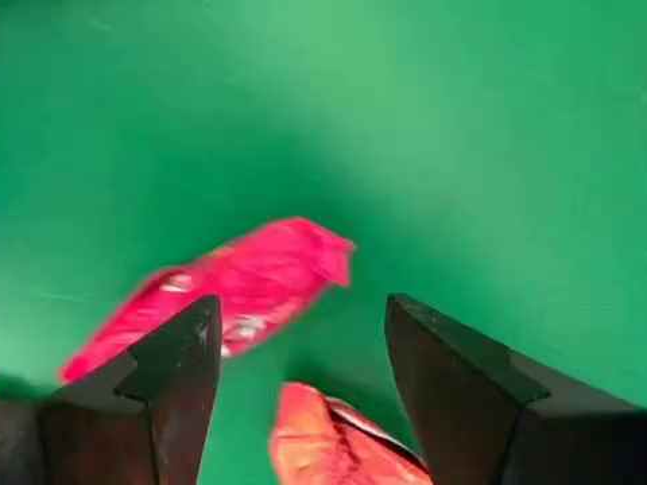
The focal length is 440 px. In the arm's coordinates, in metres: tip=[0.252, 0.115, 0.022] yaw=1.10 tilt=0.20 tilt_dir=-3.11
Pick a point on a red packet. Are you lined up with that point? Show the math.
Red packet: at (239, 291)
Spot straight below the gripper: (309, 299)
Offset right in the image ≈ -0.020 m
Offset up in the image ≈ 0.002 m
Image right, in the arm's axes = (cos(yaw), sin(yaw)) = (cos(1.10), sin(1.10)) = (0.454, 0.891)
Image up, in the arm's axes = (-sin(yaw), cos(yaw)) = (-0.891, 0.454)
Move = offset right × image right + offset up × image up = -0.020 × (0.454, 0.891) + 0.002 × (-0.891, 0.454) = (-0.011, -0.017) m
New position = tip + move = (0.252, 0.115) + (-0.011, -0.017) = (0.241, 0.098) m
Distance to move = √((-0.011)² + (-0.017)²) = 0.02025 m
Lined up (within 0.02 m)? 0.02025 ≥ 0.02, so no
